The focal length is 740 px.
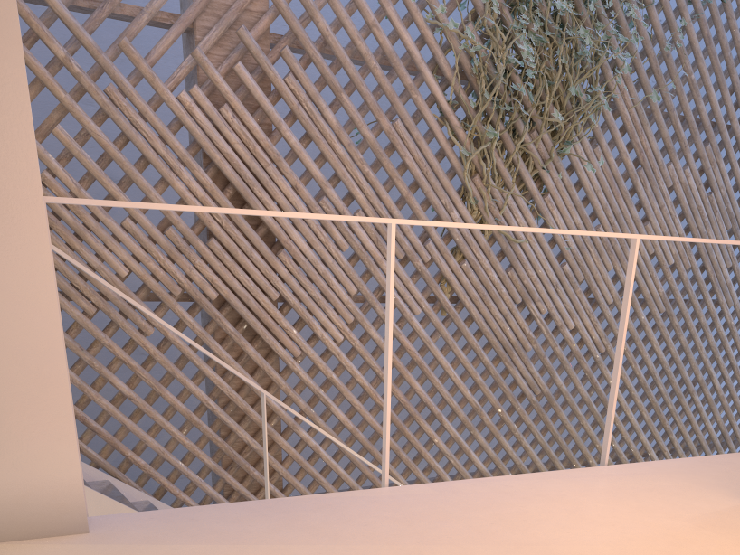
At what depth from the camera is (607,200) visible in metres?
3.61

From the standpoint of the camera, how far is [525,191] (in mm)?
3393

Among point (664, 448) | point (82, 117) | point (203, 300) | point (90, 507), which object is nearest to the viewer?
point (90, 507)

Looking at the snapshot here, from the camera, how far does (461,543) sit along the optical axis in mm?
1128

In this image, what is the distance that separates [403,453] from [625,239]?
145 centimetres

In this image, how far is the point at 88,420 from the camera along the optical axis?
247 cm

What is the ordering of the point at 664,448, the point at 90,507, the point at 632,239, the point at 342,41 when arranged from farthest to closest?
the point at 342,41 → the point at 664,448 → the point at 90,507 → the point at 632,239

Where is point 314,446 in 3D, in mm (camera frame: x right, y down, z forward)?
(-219, 615, 2882)

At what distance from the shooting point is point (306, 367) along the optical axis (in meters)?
4.46

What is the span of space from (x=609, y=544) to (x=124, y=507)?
137cm

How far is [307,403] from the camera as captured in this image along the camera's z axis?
2.95 m

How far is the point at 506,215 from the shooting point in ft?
10.9

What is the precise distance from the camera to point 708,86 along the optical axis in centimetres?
386

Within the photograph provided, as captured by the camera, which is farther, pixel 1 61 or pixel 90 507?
pixel 90 507

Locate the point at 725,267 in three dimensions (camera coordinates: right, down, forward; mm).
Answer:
(1792, -52, 4034)

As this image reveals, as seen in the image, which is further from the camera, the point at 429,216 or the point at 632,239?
the point at 429,216

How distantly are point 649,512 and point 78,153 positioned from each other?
194 centimetres

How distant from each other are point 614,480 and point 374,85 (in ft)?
11.1

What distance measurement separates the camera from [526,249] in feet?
11.1

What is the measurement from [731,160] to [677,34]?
66 centimetres

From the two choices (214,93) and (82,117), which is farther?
(214,93)

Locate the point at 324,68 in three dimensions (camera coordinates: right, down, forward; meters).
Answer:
(-0.14, -0.63, 2.90)

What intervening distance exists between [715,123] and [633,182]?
2.24 ft
